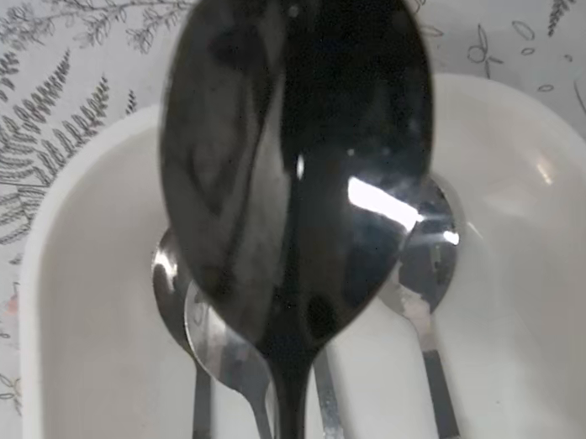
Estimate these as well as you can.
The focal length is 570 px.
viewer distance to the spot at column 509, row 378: 20.0cm
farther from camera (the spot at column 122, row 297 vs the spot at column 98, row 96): the spot at column 98, row 96
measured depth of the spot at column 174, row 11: 23.4cm
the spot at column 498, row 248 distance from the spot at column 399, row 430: 7.1cm
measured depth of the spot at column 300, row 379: 8.6cm
